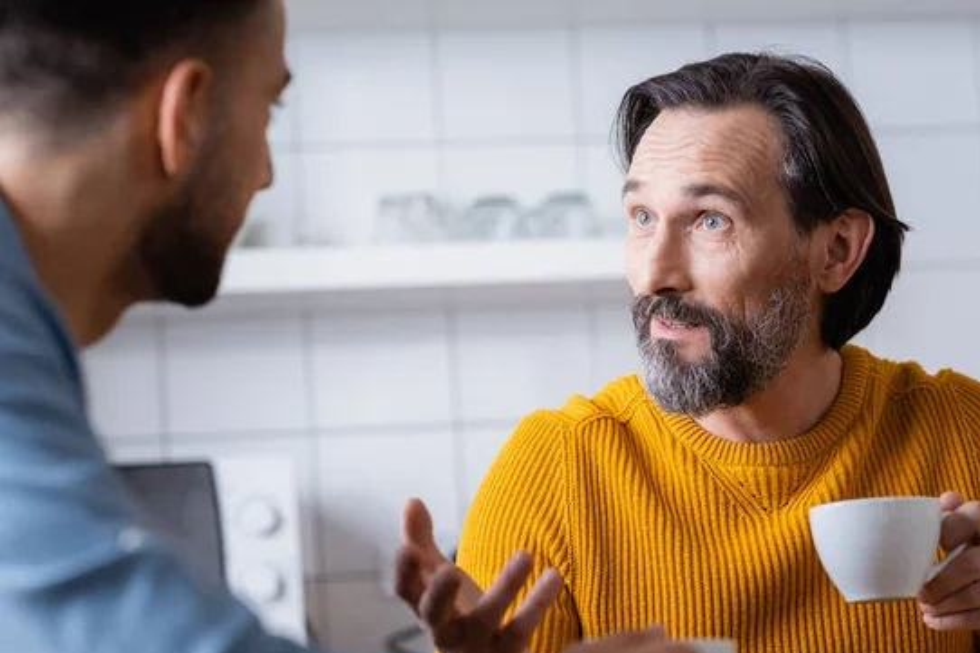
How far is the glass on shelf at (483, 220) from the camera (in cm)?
259.2
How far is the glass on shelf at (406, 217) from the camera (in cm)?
258.6
